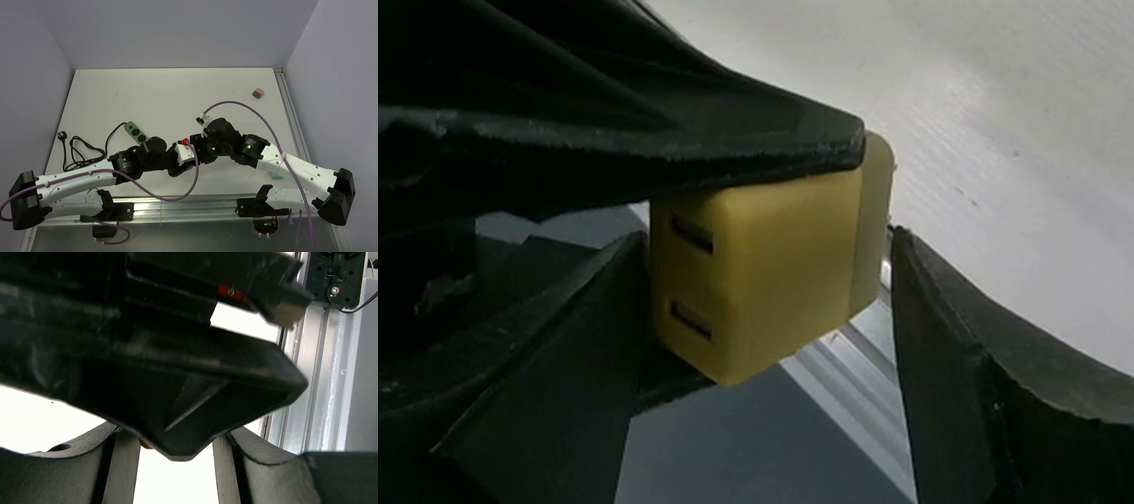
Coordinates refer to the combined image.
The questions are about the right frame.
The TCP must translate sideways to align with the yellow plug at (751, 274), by 2 mm to the left.
